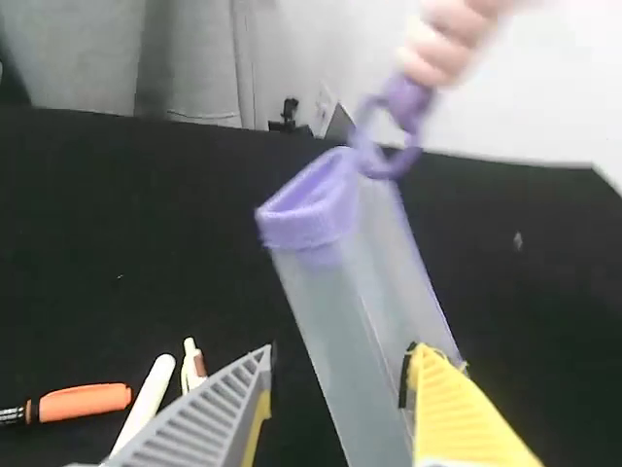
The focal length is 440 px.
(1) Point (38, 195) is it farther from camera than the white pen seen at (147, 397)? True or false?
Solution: True
